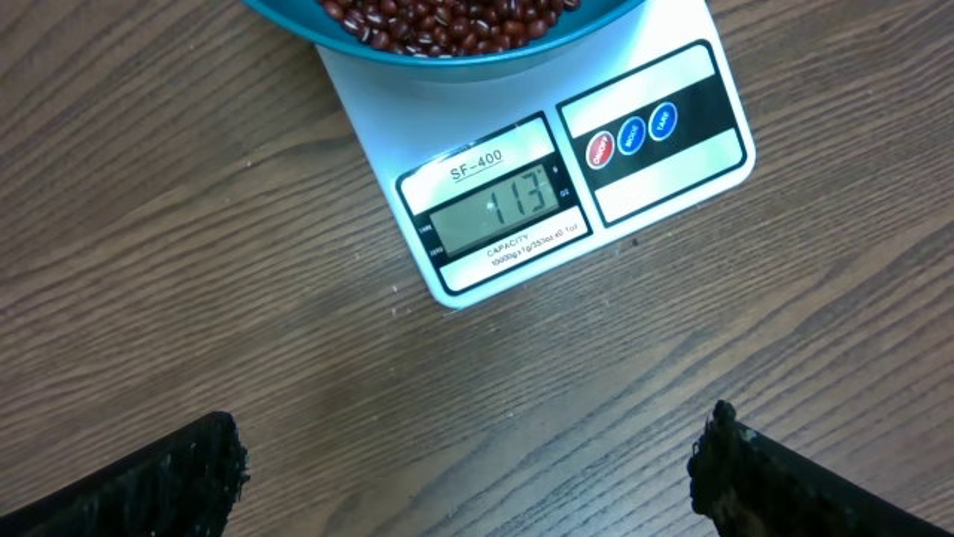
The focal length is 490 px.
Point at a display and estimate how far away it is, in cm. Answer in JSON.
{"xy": [517, 199], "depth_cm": 20.5}
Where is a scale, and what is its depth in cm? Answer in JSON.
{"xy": [531, 163], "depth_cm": 20.3}
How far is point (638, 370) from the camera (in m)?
0.227
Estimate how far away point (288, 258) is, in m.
0.223
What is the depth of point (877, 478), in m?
0.230
